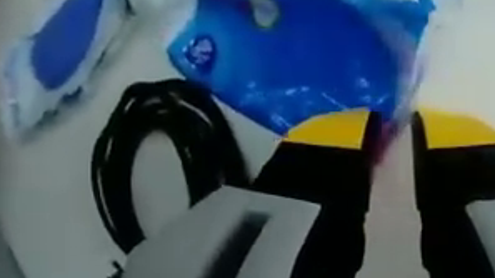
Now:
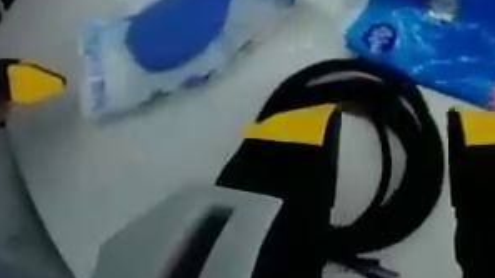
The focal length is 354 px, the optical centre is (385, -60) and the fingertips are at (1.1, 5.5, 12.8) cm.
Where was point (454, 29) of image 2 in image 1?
[276, 41]
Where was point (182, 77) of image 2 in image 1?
[60, 95]
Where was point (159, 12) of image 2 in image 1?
[52, 29]
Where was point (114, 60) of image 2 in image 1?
[24, 81]
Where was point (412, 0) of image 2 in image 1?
[233, 6]
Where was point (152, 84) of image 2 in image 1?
[45, 103]
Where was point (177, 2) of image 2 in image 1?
[64, 17]
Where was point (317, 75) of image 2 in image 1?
[130, 100]
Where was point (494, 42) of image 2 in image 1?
[323, 58]
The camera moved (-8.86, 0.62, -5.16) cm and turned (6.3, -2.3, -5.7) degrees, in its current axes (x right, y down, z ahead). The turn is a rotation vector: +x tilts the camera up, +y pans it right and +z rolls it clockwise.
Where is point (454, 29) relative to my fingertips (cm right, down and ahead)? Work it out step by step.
In image 1: (276, 41)
Lens distortion: small
Corrected for the turn = (276, 41) rotated by (-6.3, 2.3, 5.7) degrees = (276, 72)
Disparity in x = 276 - 454 = -178 px
Pixels from centre = 276 - 385 = -109 px
Depth = (focal length · move right - pixels from centre · move ahead) / disparity = (354 · (-8.86) - (-109) · (-5.16)) / (-178) = (-3136.44 - 562.44) / (-178) = -3698.88 / (-178) = 20.8 cm
Right of the camera ≈ 4.2 cm
Down from the camera ≈ 5.4 cm
From the fingertips = (right, down, depth) - fingertips = (4.2, 5.4, 20.8) - (1.1, 5.5, 12.8) = (3.1, -0.1, 8.0) cm
Would closing now pinch that exact spot? no
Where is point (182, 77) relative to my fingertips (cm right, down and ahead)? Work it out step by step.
In image 1: (60, 95)
Lens distortion: too large to triangulate
Depth by eye ≈ 19.6 cm
Right of the camera ≈ -13.6 cm
Down from the camera ≈ 9.2 cm
From the fingertips = (right, down, depth) - fingertips = (-13.6, 9.2, 19.6) - (1.1, 5.5, 12.8) = (-14.7, 3.7, 6.8) cm
Would closing now pinch that exact spot? no
